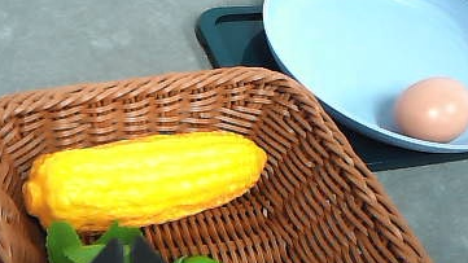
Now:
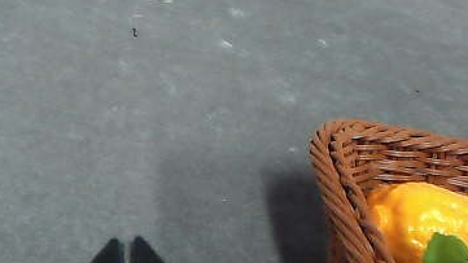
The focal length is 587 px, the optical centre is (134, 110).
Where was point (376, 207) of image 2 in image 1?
[29, 185]
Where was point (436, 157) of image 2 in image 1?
[96, 106]
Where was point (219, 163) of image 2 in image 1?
out of view
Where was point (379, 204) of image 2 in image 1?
[32, 181]
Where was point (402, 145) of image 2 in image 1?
[62, 106]
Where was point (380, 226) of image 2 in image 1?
[33, 204]
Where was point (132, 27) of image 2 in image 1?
out of view
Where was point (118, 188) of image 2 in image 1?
out of view
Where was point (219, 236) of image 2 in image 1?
out of view
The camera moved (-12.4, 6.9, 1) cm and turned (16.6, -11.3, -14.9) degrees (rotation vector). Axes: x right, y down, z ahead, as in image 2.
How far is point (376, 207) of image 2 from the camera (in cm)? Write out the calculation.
Match in image 1: (29, 185)
Lens distortion: small
Without the rotation = (29, 185) rotated by (-16.6, 11.3, 14.9) degrees = (102, 348)
Shift in x = 102 - 376 = -274 px
Pixels from centre = 102 - 134 = -32 px
Depth = (focal length * move right - pixels from centre * move ahead) / shift = (587 * (-12.4) - (-32) * 1) / (-274) = (-7278.8 - (-32)) / (-274) = -7246.8 / (-274) = 26.4 cm
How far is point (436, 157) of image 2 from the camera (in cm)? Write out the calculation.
Match in image 1: (96, 106)
Lens distortion: small
Without the rotation = (96, 106) rotated by (-16.6, 11.3, 14.9) degrees = (192, 285)
Shift in x = 192 - 436 = -244 px
Pixels from centre = 192 - 134 = 58 px
Depth = (focal length * move right - pixels from centre * move ahead) / shift = (587 * (-12.4) - 58 * 1) / (-244) = (-7278.8 - 58) / (-244) = -7336.8 / (-244) = 30.1 cm
